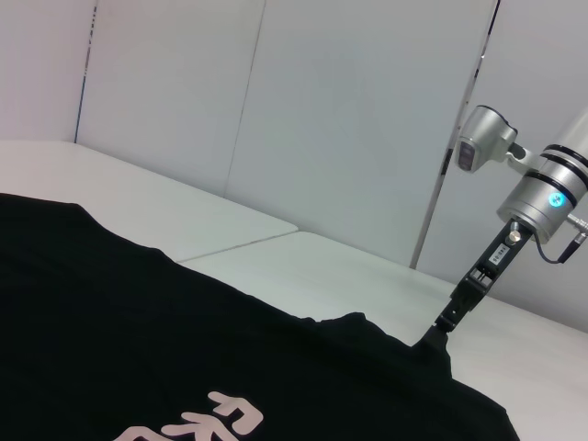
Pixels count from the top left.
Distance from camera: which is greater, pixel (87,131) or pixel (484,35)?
Pixel (87,131).
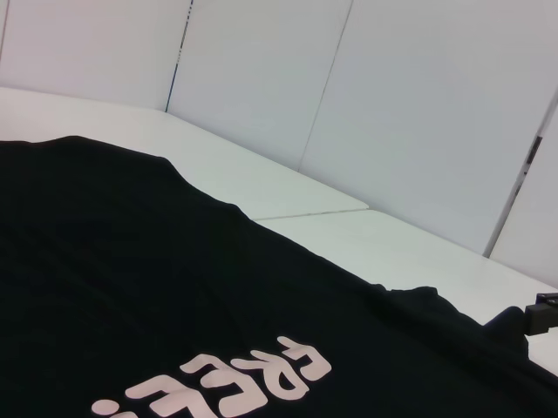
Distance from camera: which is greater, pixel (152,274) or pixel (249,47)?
Pixel (249,47).
